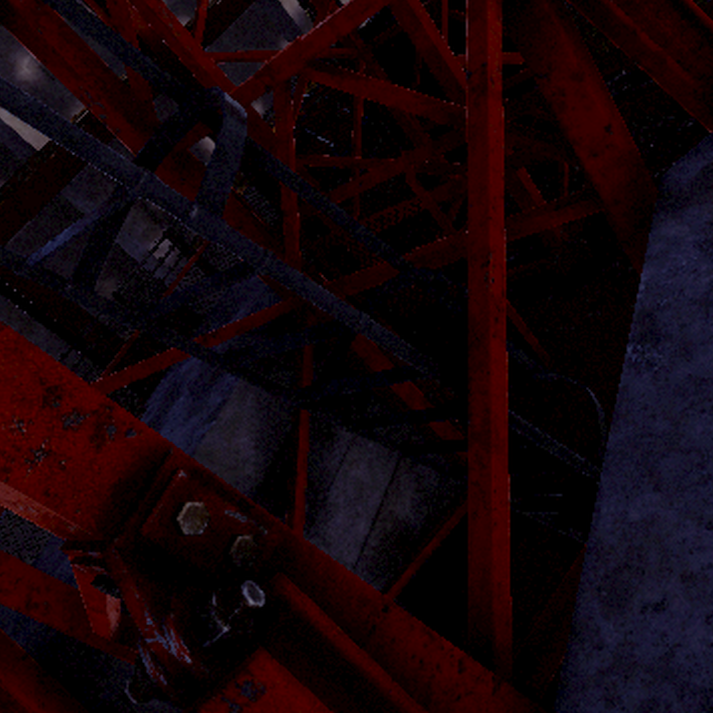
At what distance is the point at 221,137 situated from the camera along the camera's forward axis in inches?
60.7

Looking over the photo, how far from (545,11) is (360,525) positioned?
355 cm

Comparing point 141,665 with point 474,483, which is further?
point 474,483

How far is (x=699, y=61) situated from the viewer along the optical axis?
2.62m

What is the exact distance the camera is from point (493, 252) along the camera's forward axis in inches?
75.7

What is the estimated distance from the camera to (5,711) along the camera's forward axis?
3289 mm

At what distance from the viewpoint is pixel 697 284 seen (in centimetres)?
214

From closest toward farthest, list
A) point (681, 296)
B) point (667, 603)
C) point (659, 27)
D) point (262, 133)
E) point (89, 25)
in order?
point (667, 603) < point (89, 25) < point (681, 296) < point (659, 27) < point (262, 133)

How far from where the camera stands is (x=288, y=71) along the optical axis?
10.2ft

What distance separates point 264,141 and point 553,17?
5.19 meters

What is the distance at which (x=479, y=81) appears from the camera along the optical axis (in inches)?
82.6

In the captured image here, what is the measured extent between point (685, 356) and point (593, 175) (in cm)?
115

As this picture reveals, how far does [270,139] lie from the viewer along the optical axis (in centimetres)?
720

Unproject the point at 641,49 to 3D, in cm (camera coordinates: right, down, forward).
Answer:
(118, -126, 257)

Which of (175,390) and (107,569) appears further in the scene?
(175,390)

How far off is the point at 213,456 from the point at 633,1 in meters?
3.22

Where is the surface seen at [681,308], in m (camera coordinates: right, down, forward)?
(1.13, -0.17, 2.12)

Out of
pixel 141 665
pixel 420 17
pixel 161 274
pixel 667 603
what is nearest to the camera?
pixel 141 665

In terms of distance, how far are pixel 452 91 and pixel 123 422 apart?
216 inches

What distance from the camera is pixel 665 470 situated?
68.9 inches

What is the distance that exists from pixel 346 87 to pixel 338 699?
2711 millimetres

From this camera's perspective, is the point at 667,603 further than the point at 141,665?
Yes

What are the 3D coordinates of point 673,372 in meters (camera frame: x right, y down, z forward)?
(1.02, 0.05, 1.96)
